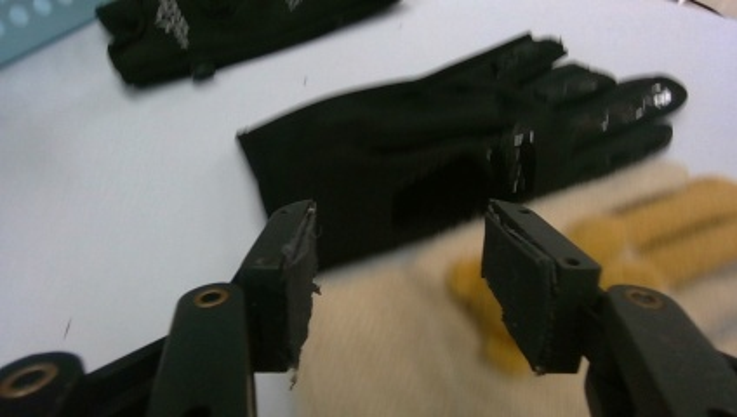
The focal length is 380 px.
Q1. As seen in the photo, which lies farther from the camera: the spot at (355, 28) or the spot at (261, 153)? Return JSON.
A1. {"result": "spot at (355, 28)"}

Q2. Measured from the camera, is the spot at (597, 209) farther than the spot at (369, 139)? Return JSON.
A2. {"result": false}

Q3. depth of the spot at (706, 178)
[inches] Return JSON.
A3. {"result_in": 6.3}

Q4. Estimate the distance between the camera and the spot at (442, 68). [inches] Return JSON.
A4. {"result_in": 8.2}

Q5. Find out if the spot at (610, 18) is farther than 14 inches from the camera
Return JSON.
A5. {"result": false}

